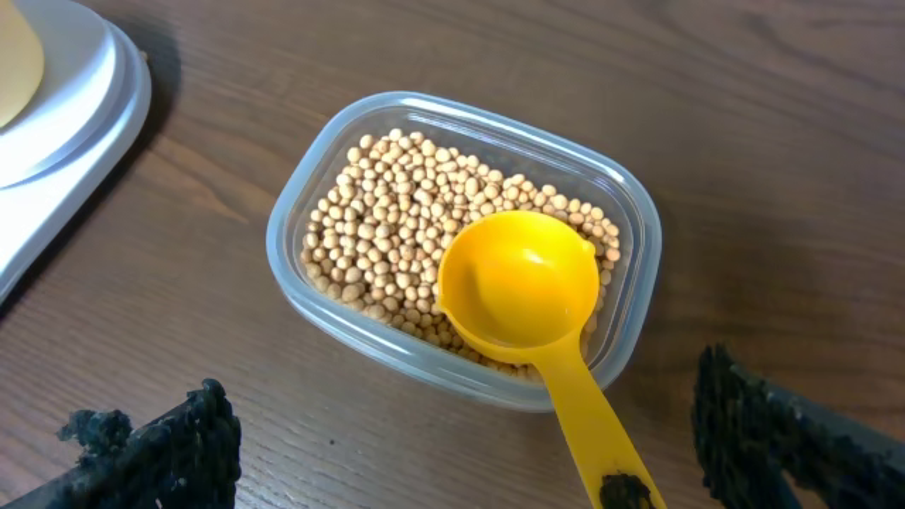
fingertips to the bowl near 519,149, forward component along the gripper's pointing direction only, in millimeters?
148 millimeters
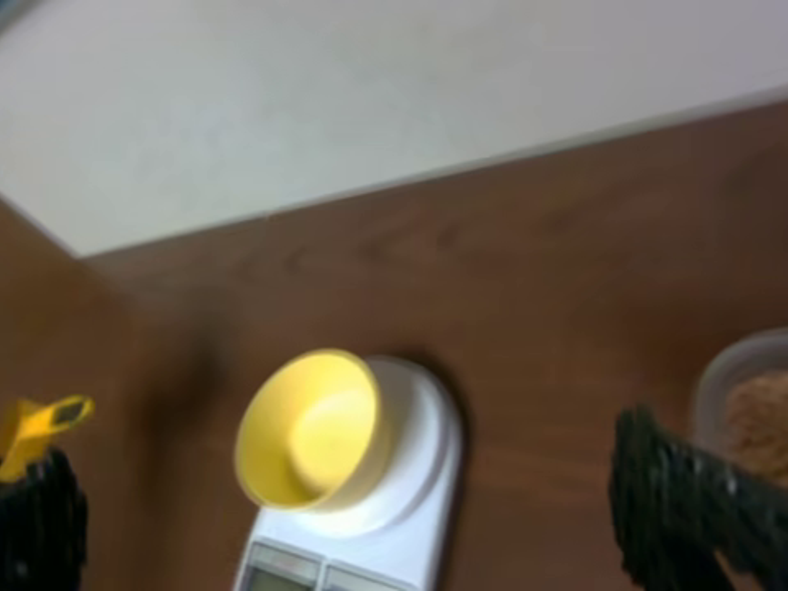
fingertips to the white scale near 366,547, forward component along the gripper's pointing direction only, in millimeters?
188 millimeters
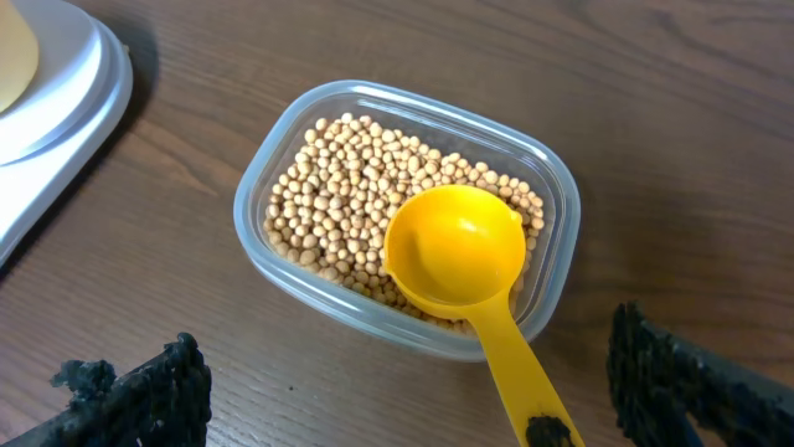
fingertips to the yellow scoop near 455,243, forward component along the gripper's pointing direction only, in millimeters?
119 millimeters
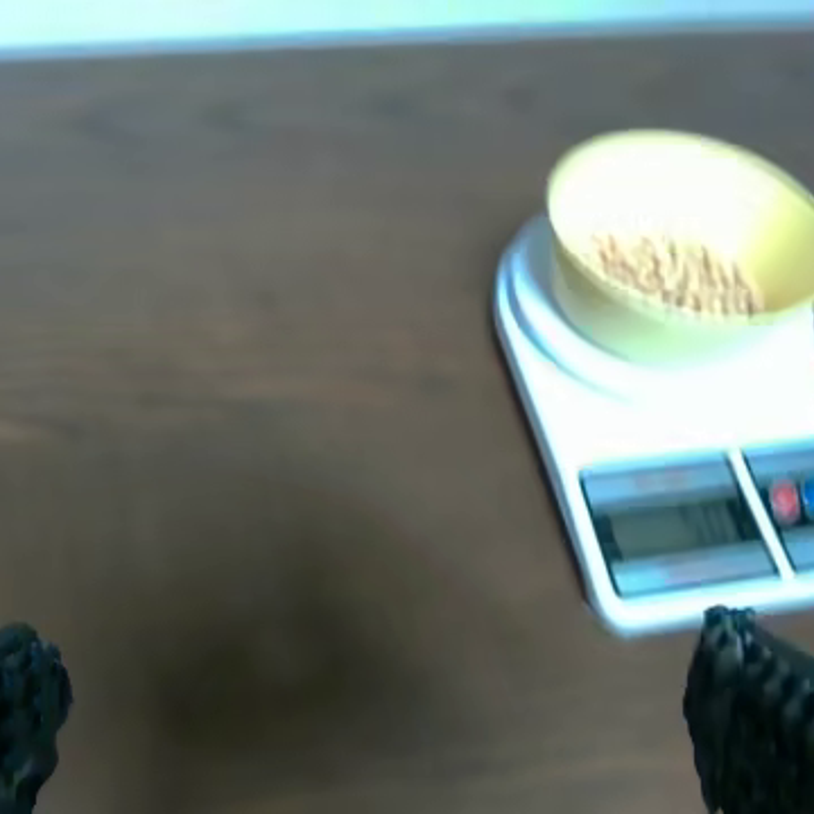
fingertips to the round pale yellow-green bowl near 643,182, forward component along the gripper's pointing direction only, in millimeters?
284 millimeters
